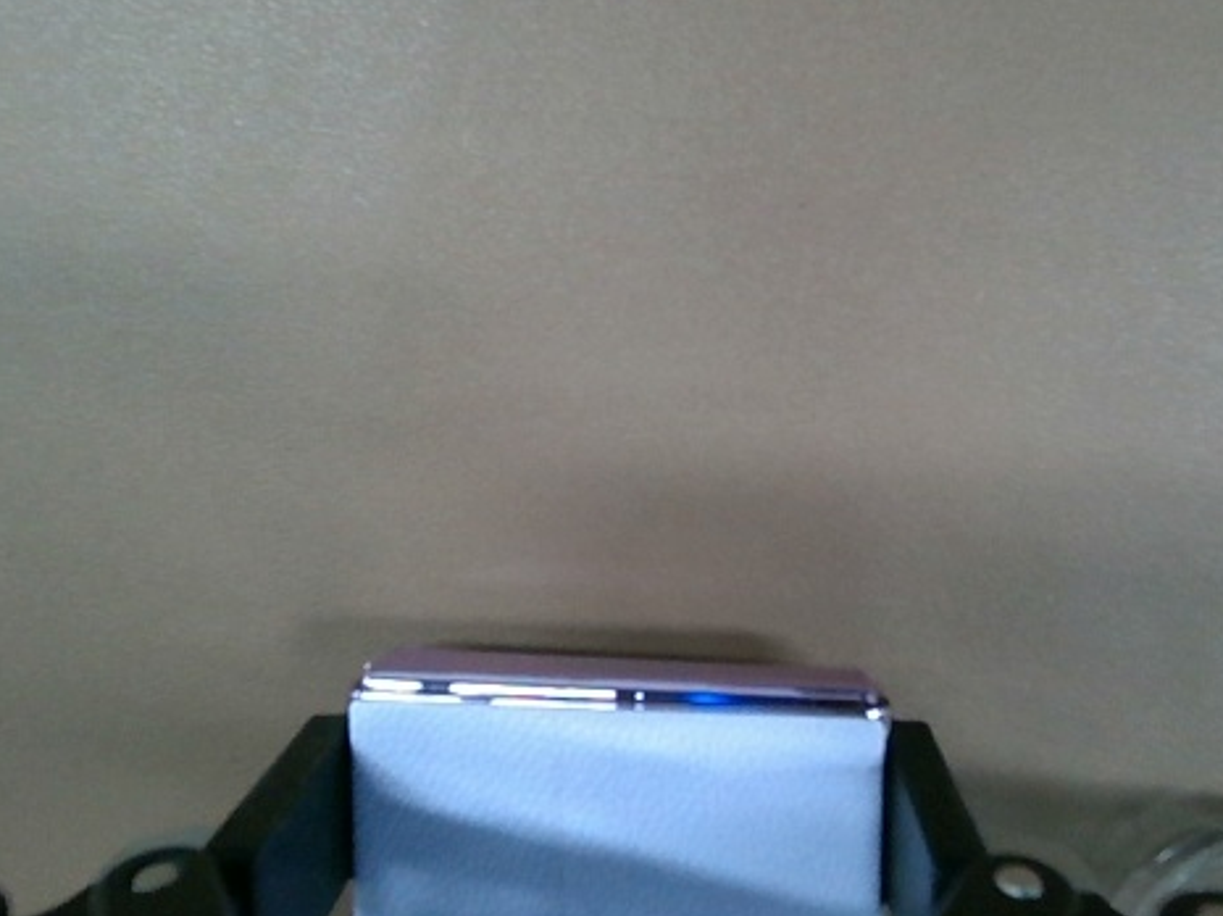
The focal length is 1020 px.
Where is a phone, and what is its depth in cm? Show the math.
Pixel: (598, 833)
Opposite edges: (356, 831), (879, 831)
Apparent size = 879 − 356 = 523 px
Physical size ≈ 7.3 cm
Depth = focal length × physical size / apparent size = 1020 × 7.3 / 523 = 14.2 cm
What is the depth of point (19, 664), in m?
0.17
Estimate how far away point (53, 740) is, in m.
0.17
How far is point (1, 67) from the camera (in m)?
0.16
